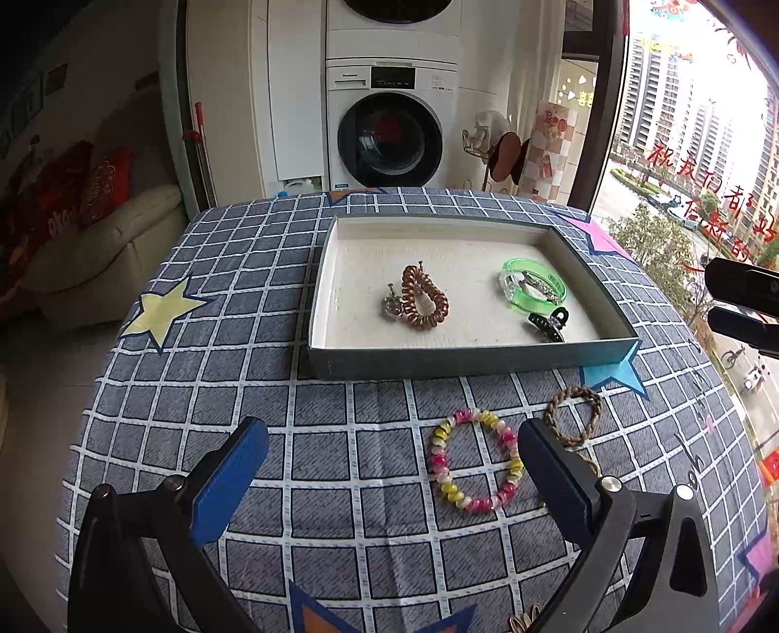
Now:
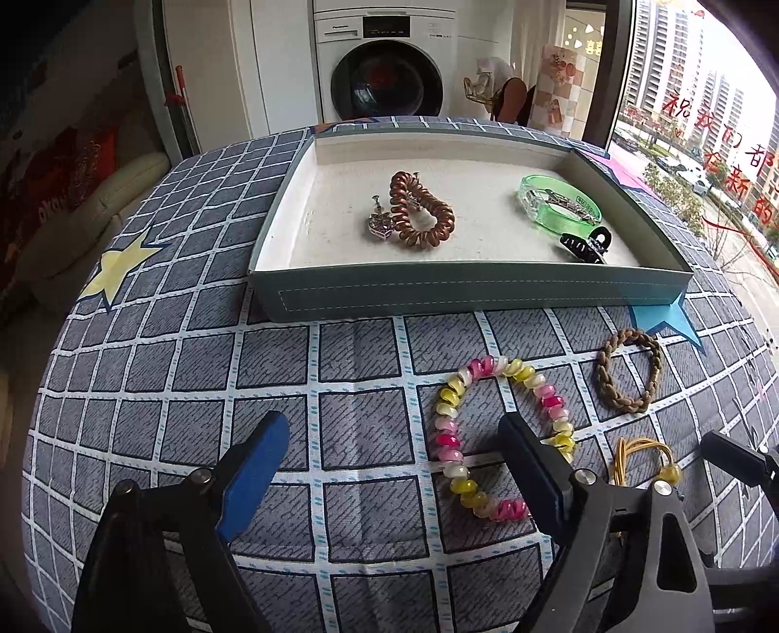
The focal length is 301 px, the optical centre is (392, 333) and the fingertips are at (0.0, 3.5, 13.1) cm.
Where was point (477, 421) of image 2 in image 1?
[459, 450]
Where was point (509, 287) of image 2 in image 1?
[484, 361]
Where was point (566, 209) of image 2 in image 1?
[537, 289]
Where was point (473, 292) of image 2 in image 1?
[459, 364]
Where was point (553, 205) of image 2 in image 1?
[527, 285]
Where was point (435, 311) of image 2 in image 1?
[432, 376]
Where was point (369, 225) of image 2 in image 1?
[385, 307]
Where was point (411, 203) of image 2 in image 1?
[417, 289]
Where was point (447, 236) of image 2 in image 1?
[442, 319]
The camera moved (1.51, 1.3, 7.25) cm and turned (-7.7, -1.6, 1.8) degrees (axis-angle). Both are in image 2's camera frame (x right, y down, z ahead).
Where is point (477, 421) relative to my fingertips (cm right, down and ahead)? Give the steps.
Same point in image 1: (459, 450)
Lens distortion: too large to triangulate
Estimated depth ≈ 12.2 cm
Right of the camera ≈ 3.6 cm
Down from the camera ≈ 3.8 cm
Offset = (right, down, depth) − fingertips = (3.6, 3.8, 12.2) − (0.0, 3.5, 13.1) = (3.6, 0.3, -0.9) cm
If I closed now, would that point be between the fingertips? maybe
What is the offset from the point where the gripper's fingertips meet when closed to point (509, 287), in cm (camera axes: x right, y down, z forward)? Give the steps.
Same point in image 1: (484, 361)
Lens distortion: too large to triangulate
Estimated depth ≈ 14.1 cm
Right of the camera ≈ 5.8 cm
Down from the camera ≈ -2.3 cm
Offset = (right, down, depth) − fingertips = (5.8, -2.3, 14.1) − (0.0, 3.5, 13.1) = (5.8, -5.8, 1.0) cm
If I closed now, would that point be between the fingertips? no
